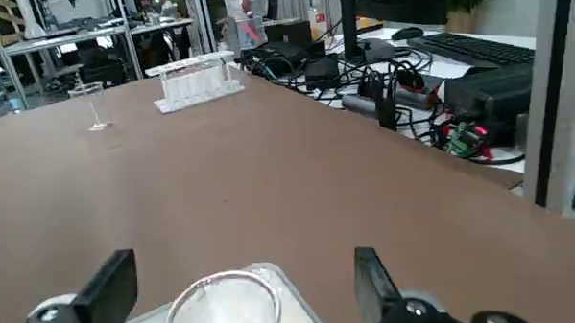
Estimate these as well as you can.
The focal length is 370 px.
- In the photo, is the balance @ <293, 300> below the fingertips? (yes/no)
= yes
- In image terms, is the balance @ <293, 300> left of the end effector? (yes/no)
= no
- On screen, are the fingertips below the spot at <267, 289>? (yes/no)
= no
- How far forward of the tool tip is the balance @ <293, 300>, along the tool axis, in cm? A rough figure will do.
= 11
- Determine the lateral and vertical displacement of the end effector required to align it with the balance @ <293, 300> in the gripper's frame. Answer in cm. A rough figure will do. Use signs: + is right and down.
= 3, 9
